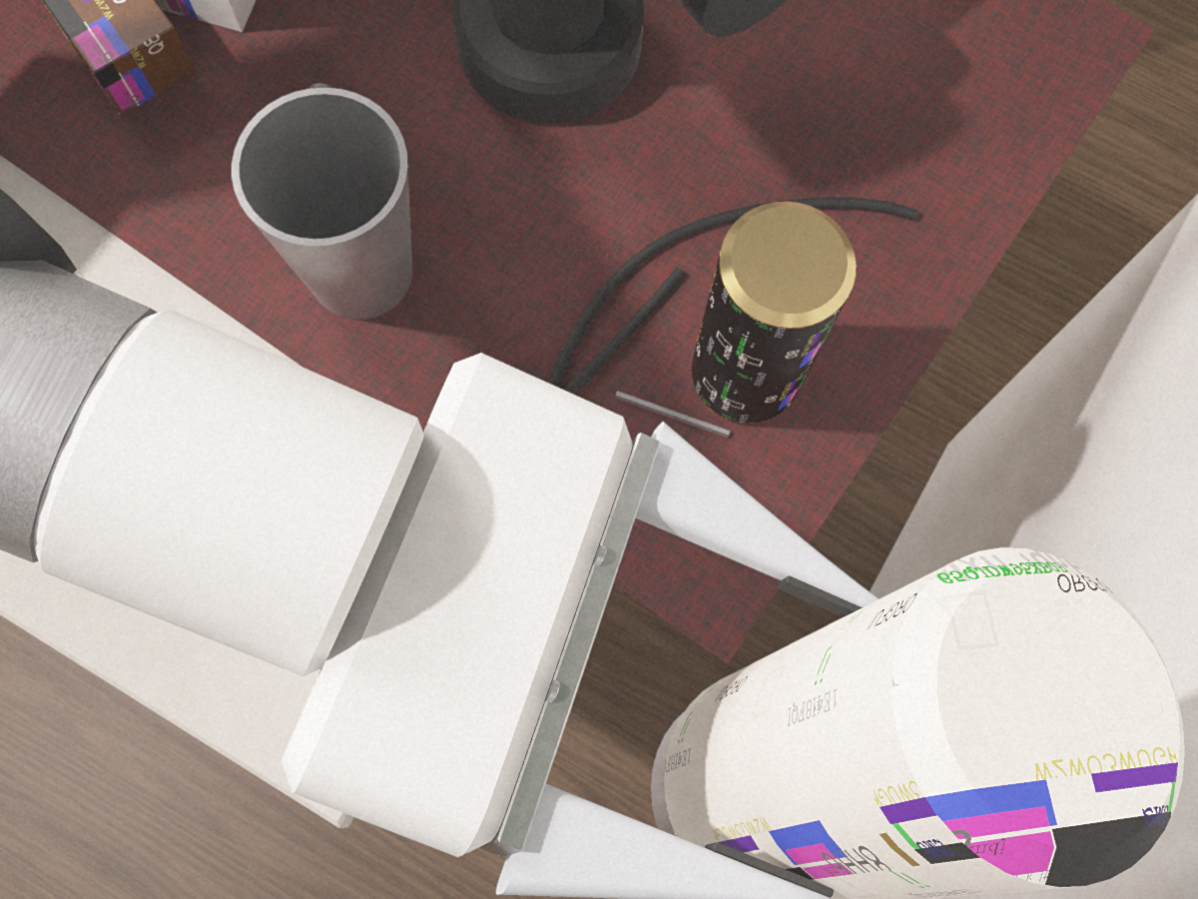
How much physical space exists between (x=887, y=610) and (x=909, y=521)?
106.7 centimetres

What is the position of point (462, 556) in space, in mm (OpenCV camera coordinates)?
(-30, 24, 289)

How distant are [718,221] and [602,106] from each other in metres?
0.085

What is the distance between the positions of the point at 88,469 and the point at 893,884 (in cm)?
18.6

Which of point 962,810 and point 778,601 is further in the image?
point 778,601

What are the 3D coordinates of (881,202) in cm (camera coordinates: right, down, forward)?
(14.1, -12.4, 65.0)

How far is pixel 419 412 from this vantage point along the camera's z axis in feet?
2.039

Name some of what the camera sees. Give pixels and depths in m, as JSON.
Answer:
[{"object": "can", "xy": [770, 309], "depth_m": 0.495}]

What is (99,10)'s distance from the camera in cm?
63.2

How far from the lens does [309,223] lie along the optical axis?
0.619 metres

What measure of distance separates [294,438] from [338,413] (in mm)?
13

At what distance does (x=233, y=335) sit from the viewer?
634mm

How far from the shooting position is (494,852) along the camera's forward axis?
0.944 ft

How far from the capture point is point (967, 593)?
9.89 inches

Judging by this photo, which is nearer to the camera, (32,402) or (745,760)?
(32,402)

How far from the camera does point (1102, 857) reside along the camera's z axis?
241 mm

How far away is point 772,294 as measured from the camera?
497 mm
